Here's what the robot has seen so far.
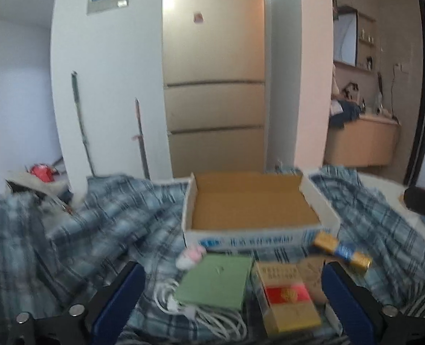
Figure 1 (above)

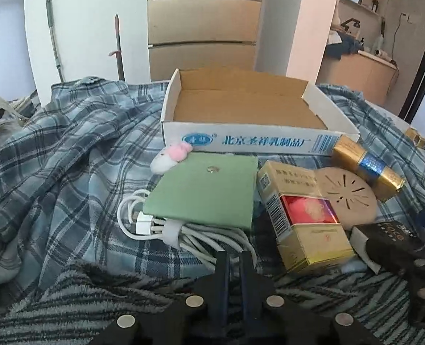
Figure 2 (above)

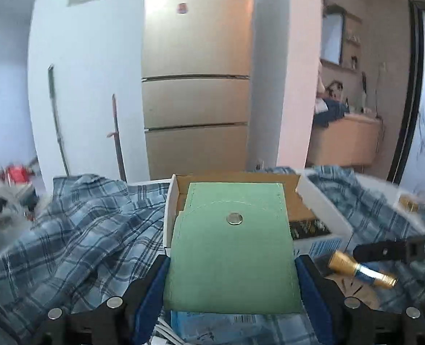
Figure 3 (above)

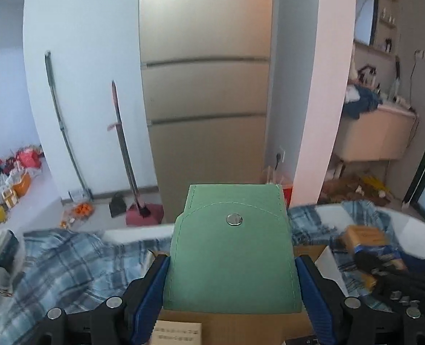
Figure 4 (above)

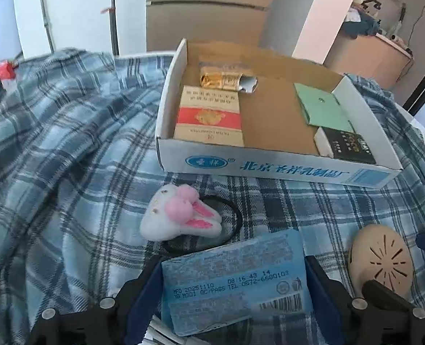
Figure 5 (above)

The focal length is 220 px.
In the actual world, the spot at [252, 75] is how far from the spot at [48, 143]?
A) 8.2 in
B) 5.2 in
A
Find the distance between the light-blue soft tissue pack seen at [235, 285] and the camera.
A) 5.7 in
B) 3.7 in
B
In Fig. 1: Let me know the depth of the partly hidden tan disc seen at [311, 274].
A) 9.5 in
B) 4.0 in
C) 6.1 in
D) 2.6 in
A
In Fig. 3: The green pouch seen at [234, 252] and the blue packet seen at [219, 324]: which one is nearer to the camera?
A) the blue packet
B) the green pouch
B
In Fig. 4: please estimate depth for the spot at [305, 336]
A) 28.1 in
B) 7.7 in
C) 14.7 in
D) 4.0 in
B
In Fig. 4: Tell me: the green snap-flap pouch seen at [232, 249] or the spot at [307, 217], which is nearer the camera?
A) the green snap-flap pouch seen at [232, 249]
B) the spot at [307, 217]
A
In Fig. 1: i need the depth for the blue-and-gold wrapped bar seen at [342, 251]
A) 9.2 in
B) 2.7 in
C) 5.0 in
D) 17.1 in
A
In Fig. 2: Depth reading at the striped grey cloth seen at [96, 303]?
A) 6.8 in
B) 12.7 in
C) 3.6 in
C
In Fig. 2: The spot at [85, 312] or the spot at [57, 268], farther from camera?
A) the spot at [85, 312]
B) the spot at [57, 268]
B
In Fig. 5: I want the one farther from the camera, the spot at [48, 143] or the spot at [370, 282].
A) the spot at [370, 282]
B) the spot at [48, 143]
B
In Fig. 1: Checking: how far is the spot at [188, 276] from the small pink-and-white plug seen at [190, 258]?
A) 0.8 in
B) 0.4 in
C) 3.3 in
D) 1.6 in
D
